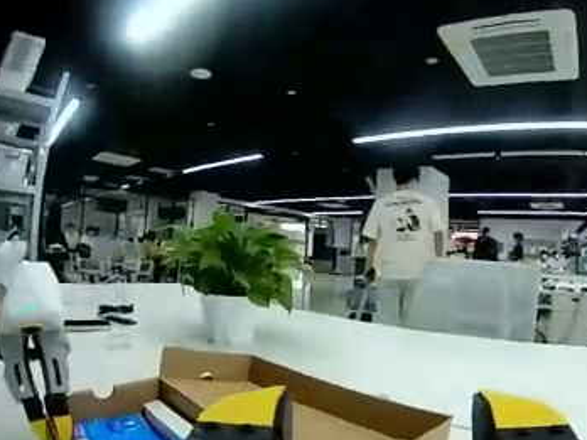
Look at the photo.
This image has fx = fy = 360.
- camera range gap the dark ceiling at pixel column 309, row 42 over the square air vent at pixel column 511, row 42: 0.81 m
- the point at column 191, row 211 depth value: 5.67 m
- depth order the point at column 380, row 363 vs the point at column 572, row 226 - farther: the point at column 572, row 226
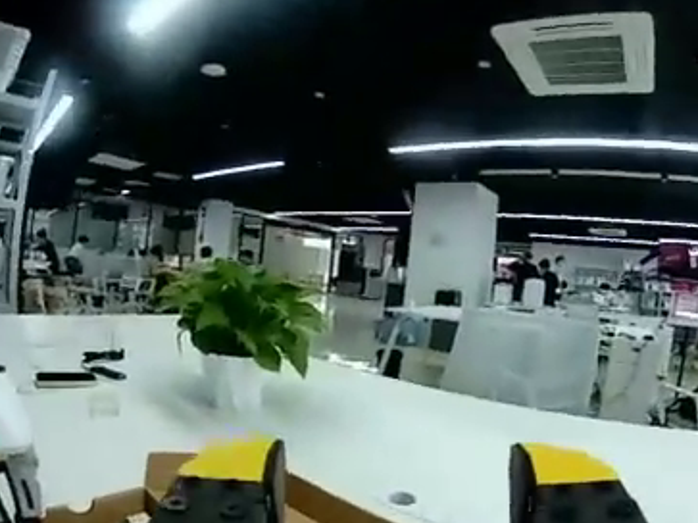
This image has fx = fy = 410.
- camera range gap the air vent at pixel column 575, row 49 over the potted plant at pixel column 237, row 327: 1.14 m
- the point at column 83, row 460 depth value: 0.47 m
- depth order the point at column 514, row 120 vs the point at column 591, row 10 - farther: the point at column 514, row 120
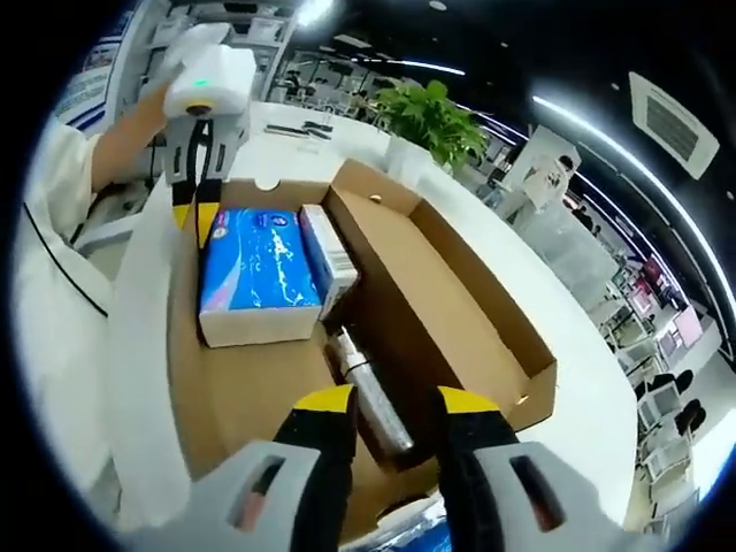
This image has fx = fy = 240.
- camera range gap the green plant at pixel column 431, row 115 over the silver bottle at pixel column 370, row 397: 0.38 m
- the box lid at pixel column 460, row 304 depth value: 0.25 m
- depth order the tissue pack at pixel column 255, row 273 vs the white carton at pixel column 330, row 255 - farther: the white carton
